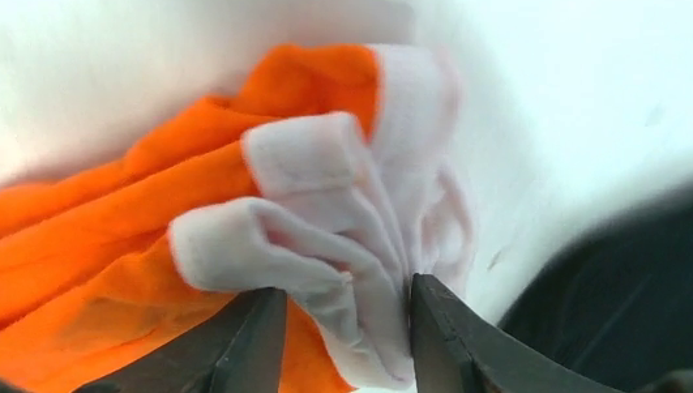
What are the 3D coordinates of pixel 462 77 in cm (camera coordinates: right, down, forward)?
(2.7, -2.7, 13.0)

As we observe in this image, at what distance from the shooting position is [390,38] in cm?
12.1

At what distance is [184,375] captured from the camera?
78 millimetres

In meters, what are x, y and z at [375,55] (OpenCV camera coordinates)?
(0.006, -0.028, 0.113)

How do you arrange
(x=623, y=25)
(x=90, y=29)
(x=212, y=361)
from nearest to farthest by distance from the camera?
(x=212, y=361) < (x=90, y=29) < (x=623, y=25)

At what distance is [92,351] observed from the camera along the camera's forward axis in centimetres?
13.3

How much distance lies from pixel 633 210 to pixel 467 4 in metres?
0.09

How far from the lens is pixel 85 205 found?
0.12 metres

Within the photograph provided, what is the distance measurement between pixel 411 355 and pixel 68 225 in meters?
0.08

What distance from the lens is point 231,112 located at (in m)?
0.12

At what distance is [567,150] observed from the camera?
150 millimetres

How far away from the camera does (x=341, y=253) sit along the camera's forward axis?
12.6 centimetres

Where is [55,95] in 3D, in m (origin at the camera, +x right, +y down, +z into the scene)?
(-0.058, -0.020, 0.115)

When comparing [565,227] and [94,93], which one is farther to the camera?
[565,227]

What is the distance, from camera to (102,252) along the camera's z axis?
0.415ft

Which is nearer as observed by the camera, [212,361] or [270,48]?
[212,361]

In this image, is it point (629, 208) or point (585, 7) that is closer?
point (585, 7)

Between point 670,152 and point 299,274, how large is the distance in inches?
4.40

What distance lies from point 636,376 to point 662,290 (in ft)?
0.15

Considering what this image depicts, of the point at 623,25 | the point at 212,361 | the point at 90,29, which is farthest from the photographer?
the point at 623,25

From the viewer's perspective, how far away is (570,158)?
0.15 m

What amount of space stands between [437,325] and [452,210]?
52 mm

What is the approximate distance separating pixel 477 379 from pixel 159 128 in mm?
83
